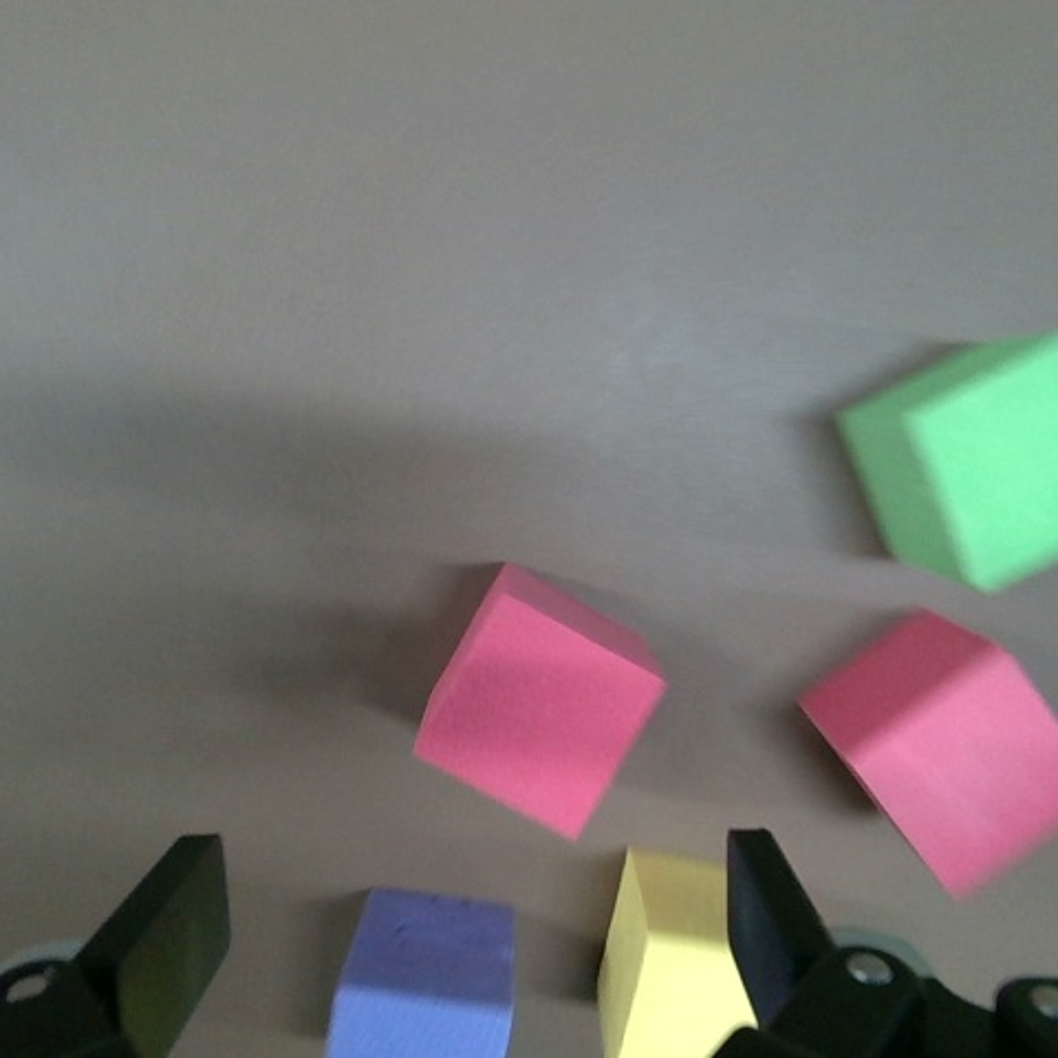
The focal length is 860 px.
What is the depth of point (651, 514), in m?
0.312
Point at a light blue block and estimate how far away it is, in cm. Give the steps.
Position in the image: (428, 970)
Endpoints: (342, 973), (512, 973)
Apparent size = 512 − 342 = 170 px
Actual size ≈ 5.8 cm
Distance = focal length × actual size / apparent size = 860 × 5.8 / 170 = 29.3 cm
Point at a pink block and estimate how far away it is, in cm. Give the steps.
Position in the image: (933, 715)
Endpoints: (879, 803), (1034, 687)
Apparent size = √((1034 − 879)² + (803 − 687)²) = 194 px
Actual size ≈ 6.0 cm
Distance = focal length × actual size / apparent size = 860 × 6.0 / 194 = 26.6 cm
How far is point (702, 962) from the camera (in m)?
0.272
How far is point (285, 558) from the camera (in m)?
0.313
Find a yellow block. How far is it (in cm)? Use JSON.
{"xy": [673, 1001], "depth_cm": 27.3}
